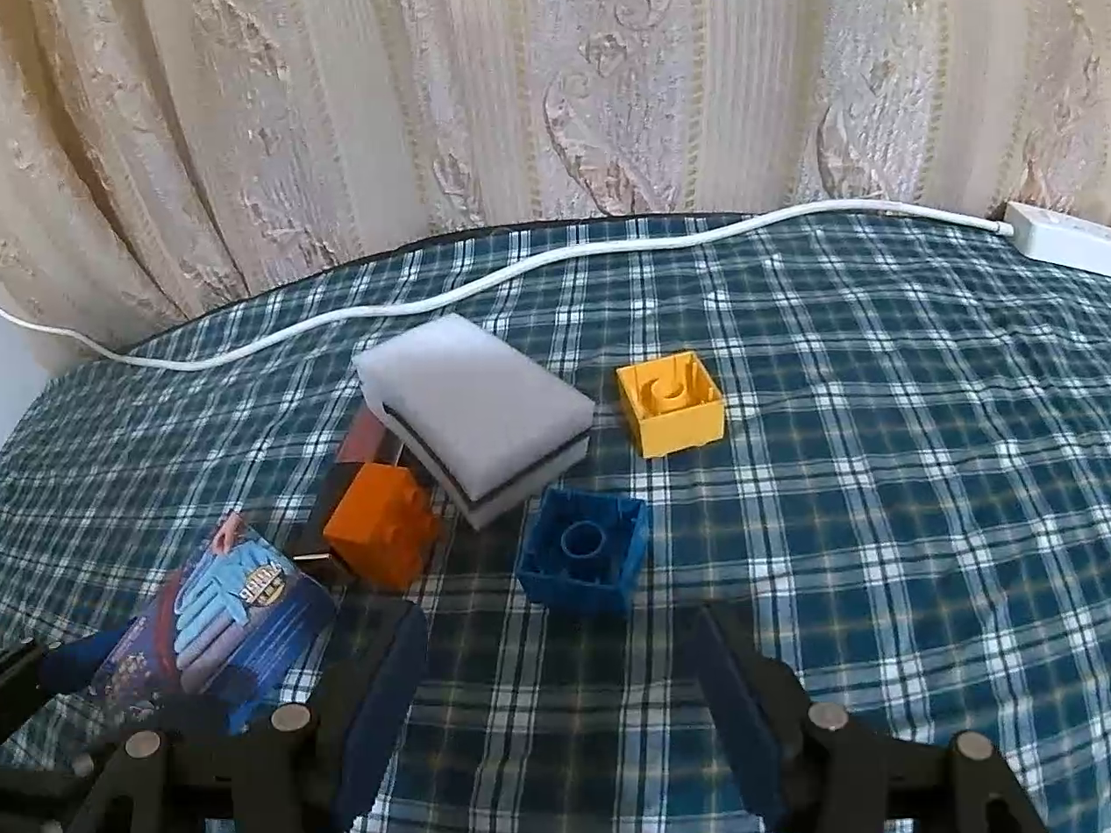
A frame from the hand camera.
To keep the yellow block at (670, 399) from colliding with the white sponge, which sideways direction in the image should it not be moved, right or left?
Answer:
left
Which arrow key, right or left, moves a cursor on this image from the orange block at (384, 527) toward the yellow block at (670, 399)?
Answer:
right
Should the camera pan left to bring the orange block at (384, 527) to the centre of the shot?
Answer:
yes
